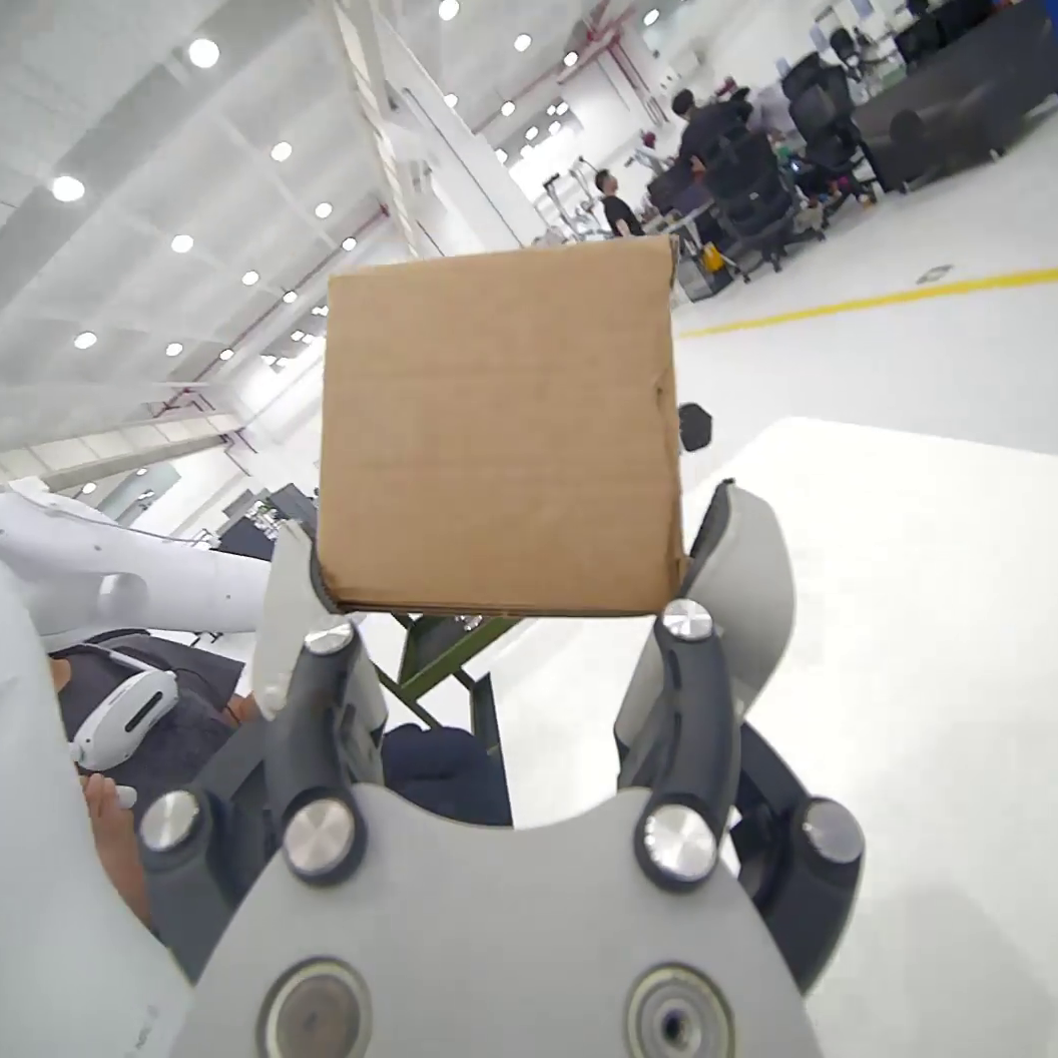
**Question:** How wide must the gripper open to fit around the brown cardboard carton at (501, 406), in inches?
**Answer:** 3.1in

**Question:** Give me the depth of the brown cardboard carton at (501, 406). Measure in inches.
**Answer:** 4.0in

